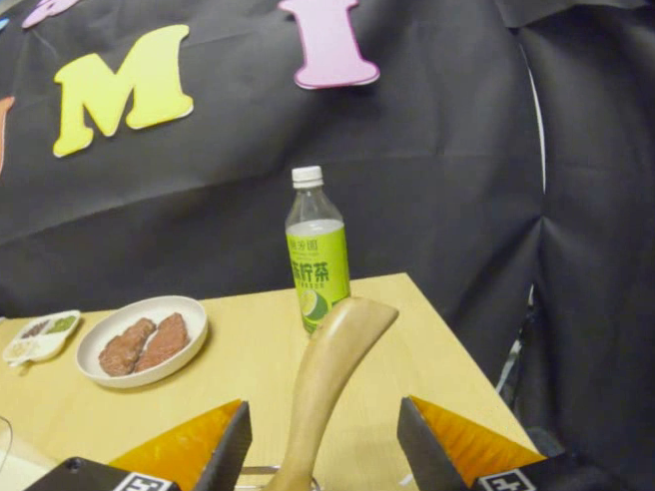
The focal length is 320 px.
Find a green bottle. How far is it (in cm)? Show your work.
Pixel: (314, 223)
Endpoints: (289, 252), (345, 244)
Span in the image = √((345 − 289)² + (252 − 244)²) = 57 px
True span ≈ 5.7 cm
Depth = focal length × true span ÷ span in the image = 320 × 5.7 ÷ 57 = 32.0 cm
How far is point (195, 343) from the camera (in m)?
0.355
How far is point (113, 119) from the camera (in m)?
0.484
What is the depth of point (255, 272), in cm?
63.6
